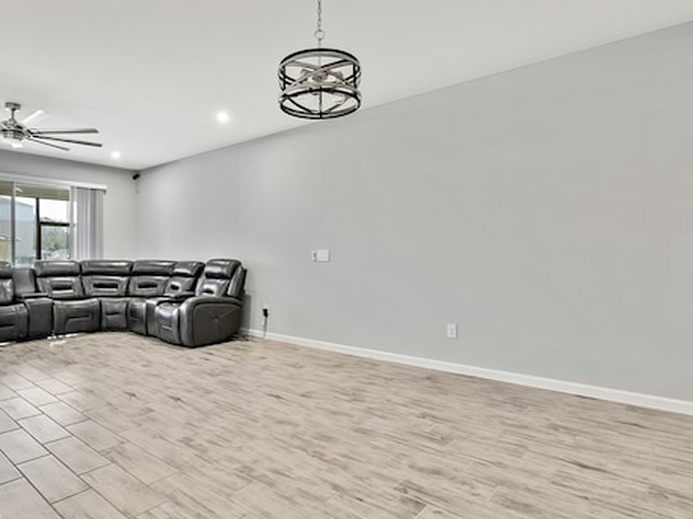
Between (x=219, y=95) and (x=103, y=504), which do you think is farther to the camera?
(x=219, y=95)

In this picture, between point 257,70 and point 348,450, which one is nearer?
point 348,450

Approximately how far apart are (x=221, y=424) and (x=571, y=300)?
9.53 ft

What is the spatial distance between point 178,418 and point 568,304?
316cm

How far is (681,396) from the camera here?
3.19 meters

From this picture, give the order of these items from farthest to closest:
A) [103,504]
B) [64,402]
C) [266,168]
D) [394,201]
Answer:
[266,168]
[394,201]
[64,402]
[103,504]

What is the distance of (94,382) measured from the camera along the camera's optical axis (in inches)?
136

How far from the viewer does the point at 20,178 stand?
6.01 m

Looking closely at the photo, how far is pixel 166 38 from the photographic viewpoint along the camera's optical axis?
300cm

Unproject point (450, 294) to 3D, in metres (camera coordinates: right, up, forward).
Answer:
(0.98, -0.35, 4.12)

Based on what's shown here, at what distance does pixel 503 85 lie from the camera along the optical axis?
12.7 feet

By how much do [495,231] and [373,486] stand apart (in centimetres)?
261

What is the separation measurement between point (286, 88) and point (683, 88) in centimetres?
284

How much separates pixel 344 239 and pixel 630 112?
276 cm

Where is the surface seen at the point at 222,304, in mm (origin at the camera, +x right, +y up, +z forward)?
(-1621, -577, 5226)

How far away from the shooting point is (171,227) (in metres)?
7.04

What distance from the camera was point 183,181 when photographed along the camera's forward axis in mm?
6812

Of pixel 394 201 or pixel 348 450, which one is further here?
pixel 394 201

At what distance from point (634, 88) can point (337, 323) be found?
342cm

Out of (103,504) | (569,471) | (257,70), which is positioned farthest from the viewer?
(257,70)

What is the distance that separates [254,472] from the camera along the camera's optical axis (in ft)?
6.91

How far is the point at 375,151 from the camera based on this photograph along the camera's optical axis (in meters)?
4.60

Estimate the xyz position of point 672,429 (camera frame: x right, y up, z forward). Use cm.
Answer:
(210, -111, 290)
